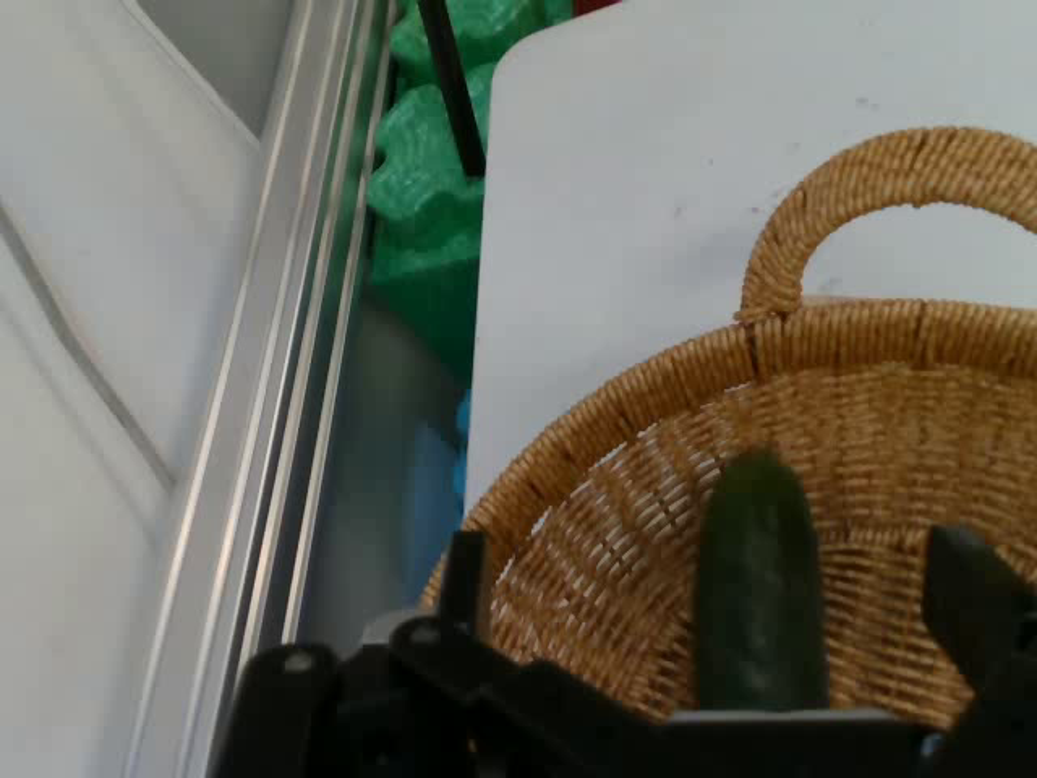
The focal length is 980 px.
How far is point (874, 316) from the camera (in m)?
0.29
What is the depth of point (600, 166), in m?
0.50
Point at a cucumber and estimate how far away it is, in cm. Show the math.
Location: (762, 660)
Edges: (698, 583), (821, 579)
Apparent span = sqrt((821 - 698)^2 + (583 - 579)^2) = 123 px
Actual span: about 3.7 cm
Distance from the camera = focal length * actual span / apparent span = 980 * 3.7 / 123 = 29.5 cm
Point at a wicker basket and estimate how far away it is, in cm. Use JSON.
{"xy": [898, 404], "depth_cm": 30.5}
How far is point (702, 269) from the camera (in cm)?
43.6
